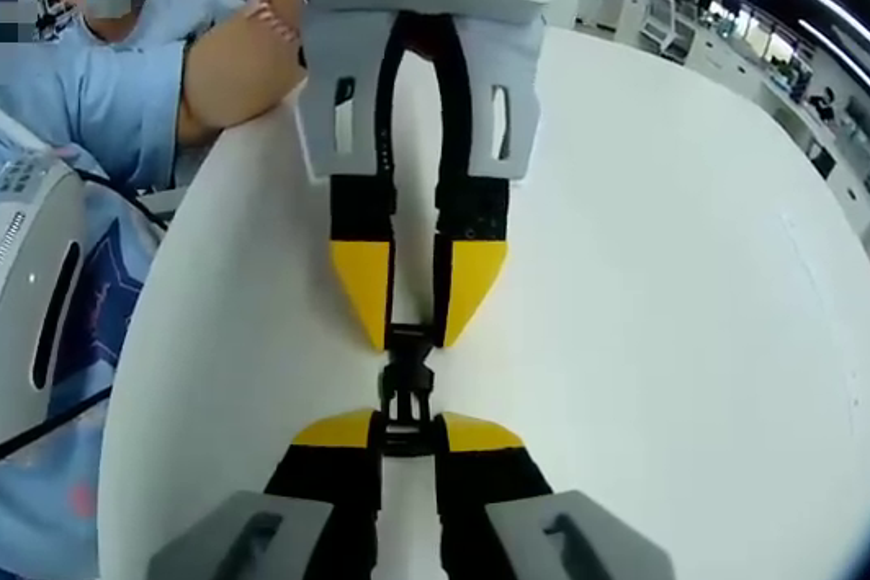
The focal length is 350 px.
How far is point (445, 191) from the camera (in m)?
0.121
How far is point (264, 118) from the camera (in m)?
0.258
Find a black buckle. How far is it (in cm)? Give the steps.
Position in the image: (404, 381)
Opposite edges: (380, 390), (432, 390)
Apparent size = 432 - 380 = 52 px
Actual size ≈ 2.1 cm
Depth = focal length × actual size / apparent size = 350 × 2.1 / 52 = 14.1 cm
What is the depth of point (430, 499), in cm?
10.8
